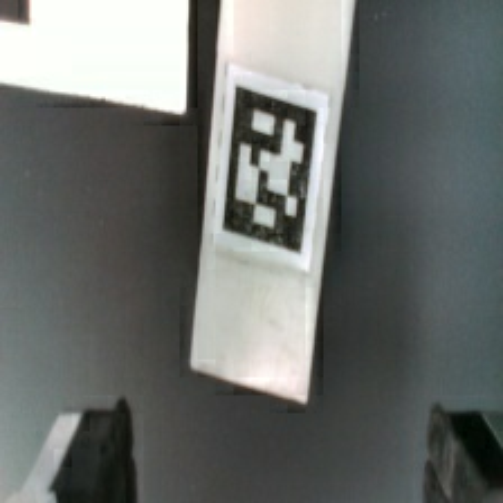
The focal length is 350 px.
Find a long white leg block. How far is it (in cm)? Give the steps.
Pixel: (281, 66)
Edges: (208, 187), (329, 201)
Apparent span = sqrt((329 - 208)^2 + (201 - 187)^2) = 122 px
Actual span: about 2.9 cm
Distance from the camera = focal length * actual span / apparent span = 350 * 2.9 / 122 = 8.3 cm
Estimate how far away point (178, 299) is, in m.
0.12
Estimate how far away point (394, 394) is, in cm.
12.2
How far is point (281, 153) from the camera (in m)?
0.08
